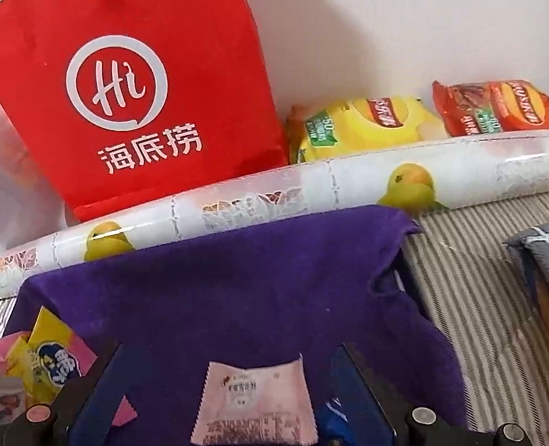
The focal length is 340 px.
Operator: please estimate depth for the surface at (272,166)
(a) 29.3 cm
(b) 19.5 cm
Robot: a
Operator: please estimate depth for the surface at (83,444)
(a) 2.0 cm
(b) 5.9 cm
(c) 3.4 cm
Robot: b
Operator: please estimate depth for the surface at (120,203)
(a) 122.1 cm
(b) 15.2 cm
(c) 30.4 cm
(d) 60.9 cm
Robot: c
Operator: please estimate depth for the surface at (286,99)
(a) 63.0 cm
(b) 184.8 cm
(c) 107.9 cm
(d) 36.8 cm
Robot: d
Operator: please estimate depth for the surface at (147,241)
(a) 11.5 cm
(b) 25.4 cm
(c) 55.8 cm
Robot: b
Operator: please estimate depth for the surface at (456,202)
(a) 47.8 cm
(b) 25.9 cm
Robot: b
Operator: does the camera sit more than 33 cm from the surface at (211,404)
(a) Yes
(b) No
Robot: b
